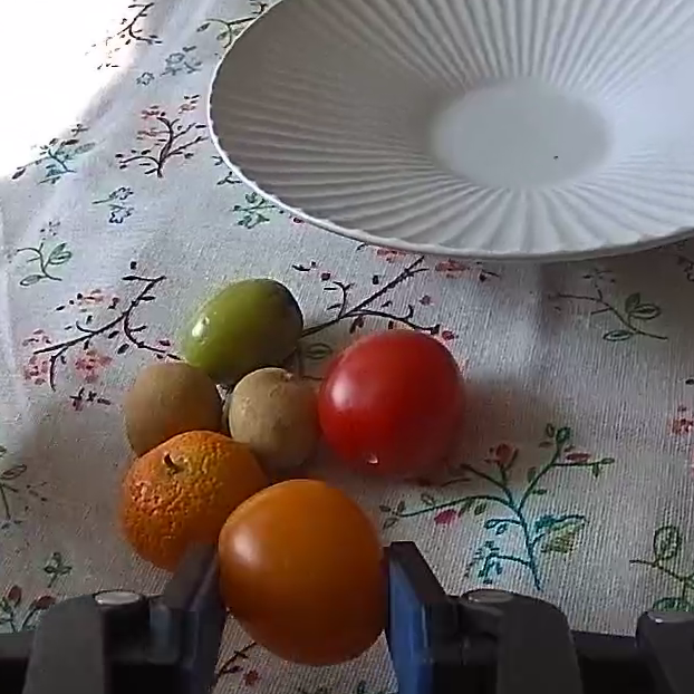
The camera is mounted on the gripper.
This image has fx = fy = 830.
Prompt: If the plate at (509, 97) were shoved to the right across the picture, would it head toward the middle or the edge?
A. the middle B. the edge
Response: B. the edge

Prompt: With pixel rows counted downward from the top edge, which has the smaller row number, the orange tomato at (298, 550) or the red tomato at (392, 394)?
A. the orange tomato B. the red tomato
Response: B. the red tomato

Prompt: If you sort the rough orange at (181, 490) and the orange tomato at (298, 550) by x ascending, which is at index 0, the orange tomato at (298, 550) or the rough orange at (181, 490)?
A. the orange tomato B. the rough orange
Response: B. the rough orange

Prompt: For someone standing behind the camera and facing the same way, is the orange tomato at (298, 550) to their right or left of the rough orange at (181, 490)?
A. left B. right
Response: B. right

